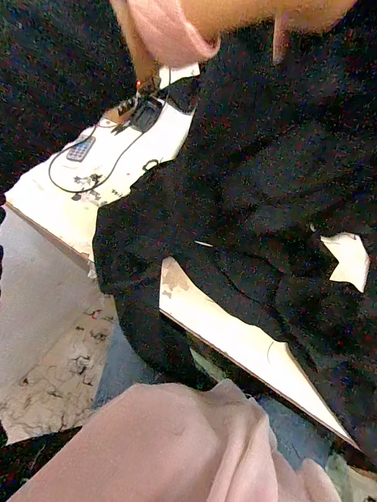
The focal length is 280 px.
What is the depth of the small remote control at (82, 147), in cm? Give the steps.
Opposite edges: (91, 134), (74, 162)
Physical span parallel to the image plane ≈ 7.3 cm
Span in the image = √((91 - 74)² + (162 - 134)²) = 33 px
Depth = focal length × physical span / span in the image = 280 × 7.3 / 33 = 61.9 cm
